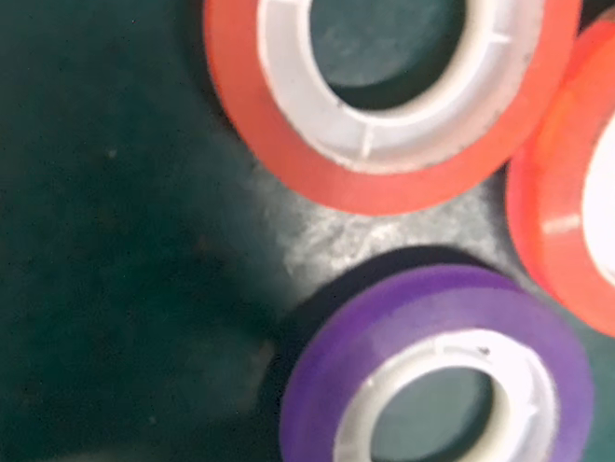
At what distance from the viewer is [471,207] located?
10.2 centimetres

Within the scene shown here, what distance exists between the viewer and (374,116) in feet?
0.29

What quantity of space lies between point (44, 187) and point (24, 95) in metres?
0.01

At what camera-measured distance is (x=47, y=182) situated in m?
0.08

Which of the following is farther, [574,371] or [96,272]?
[574,371]

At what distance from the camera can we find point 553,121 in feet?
0.32

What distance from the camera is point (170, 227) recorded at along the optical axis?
0.09 metres

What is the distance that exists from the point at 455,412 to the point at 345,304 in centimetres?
3.0

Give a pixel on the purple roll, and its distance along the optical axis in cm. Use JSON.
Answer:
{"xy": [323, 391], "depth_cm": 10.0}

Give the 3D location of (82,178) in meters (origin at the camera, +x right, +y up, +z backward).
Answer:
(-0.032, 0.007, -0.083)

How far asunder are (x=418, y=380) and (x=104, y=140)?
6.4 cm

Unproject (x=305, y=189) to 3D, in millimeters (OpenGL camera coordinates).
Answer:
(-1, 6, -87)

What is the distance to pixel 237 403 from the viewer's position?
4.05 inches

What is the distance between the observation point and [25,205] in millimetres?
82

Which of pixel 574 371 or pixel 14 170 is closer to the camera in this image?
pixel 14 170

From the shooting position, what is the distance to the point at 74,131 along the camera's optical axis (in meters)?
0.08

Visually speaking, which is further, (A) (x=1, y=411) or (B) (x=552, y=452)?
(B) (x=552, y=452)
